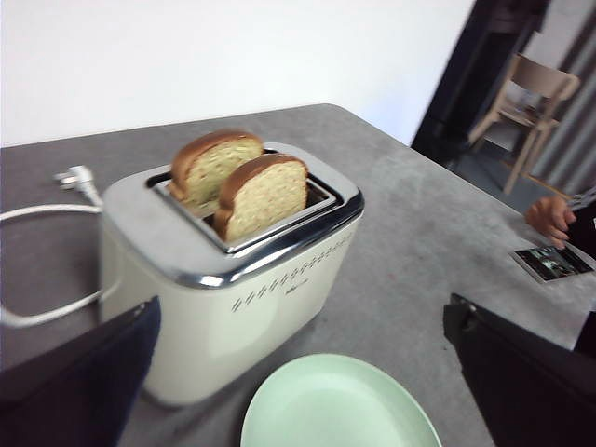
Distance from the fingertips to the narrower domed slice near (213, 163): 28.6 cm.
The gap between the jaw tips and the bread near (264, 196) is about 25.6 cm.
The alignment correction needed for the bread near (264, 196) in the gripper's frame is 3.6 cm to the left and 3.9 cm down.
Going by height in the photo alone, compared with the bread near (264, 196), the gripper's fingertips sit lower.
